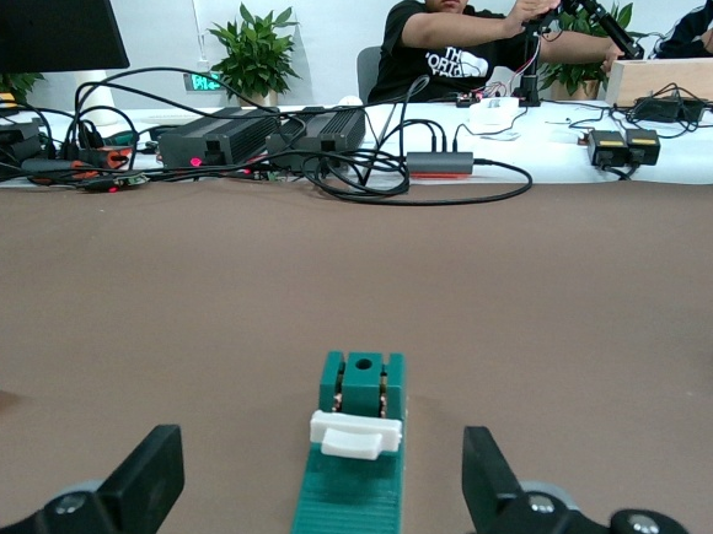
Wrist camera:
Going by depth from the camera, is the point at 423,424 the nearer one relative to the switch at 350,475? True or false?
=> false
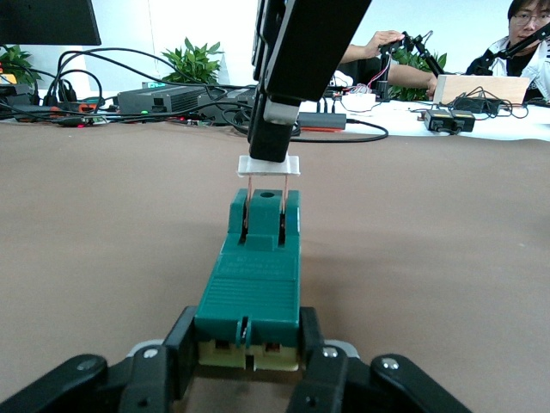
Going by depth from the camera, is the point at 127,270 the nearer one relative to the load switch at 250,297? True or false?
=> false
